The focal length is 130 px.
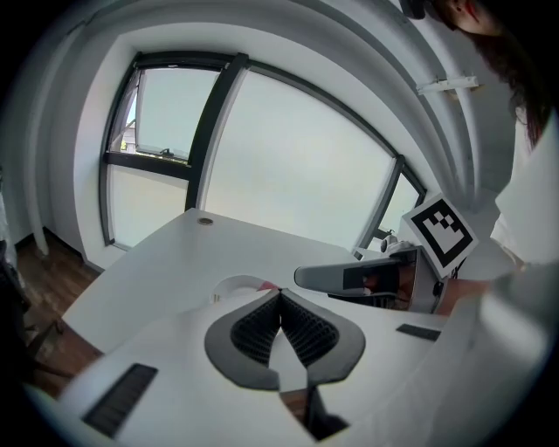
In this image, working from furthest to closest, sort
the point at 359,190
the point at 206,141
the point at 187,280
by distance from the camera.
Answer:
1. the point at 359,190
2. the point at 206,141
3. the point at 187,280

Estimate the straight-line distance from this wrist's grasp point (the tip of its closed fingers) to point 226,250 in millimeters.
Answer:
314

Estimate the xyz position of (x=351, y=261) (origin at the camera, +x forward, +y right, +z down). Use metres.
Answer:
(0.616, 0.369, 0.198)

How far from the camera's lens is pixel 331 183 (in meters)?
1.052

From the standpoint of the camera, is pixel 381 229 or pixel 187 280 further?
pixel 381 229

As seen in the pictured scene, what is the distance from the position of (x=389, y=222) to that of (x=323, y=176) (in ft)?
3.753

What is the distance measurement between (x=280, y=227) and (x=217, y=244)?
74.8 cm

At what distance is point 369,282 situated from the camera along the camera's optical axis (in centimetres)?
9.4

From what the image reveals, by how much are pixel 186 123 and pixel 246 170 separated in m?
0.638

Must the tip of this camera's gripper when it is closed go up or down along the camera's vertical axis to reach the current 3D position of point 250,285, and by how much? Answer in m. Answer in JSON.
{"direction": "down", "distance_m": 0.088}

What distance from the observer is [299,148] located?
35.29 inches

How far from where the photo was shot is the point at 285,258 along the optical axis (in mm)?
442

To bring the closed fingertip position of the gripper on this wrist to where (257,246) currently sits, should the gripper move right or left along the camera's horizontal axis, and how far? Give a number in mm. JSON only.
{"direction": "left", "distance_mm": 88}

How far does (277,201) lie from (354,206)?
77.1 cm

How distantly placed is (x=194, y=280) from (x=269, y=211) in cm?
82.8

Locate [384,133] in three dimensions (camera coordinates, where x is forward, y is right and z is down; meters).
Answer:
(0.861, 0.946, -0.815)

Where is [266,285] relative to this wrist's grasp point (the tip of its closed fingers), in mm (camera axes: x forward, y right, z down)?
(166, -37, 84)

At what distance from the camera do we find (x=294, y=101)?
75.8 centimetres

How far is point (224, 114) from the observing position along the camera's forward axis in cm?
67.9

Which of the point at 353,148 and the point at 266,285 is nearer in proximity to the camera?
the point at 266,285

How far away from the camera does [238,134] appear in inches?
30.68

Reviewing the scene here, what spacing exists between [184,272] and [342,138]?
1293 mm

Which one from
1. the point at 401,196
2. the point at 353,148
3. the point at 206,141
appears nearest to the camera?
the point at 206,141

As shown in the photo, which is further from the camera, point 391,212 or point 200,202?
point 391,212

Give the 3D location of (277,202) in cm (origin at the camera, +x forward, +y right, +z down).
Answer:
(101.6, -2.0, -15.8)

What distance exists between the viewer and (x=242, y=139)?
0.796 meters

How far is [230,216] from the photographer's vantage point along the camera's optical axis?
3.206ft
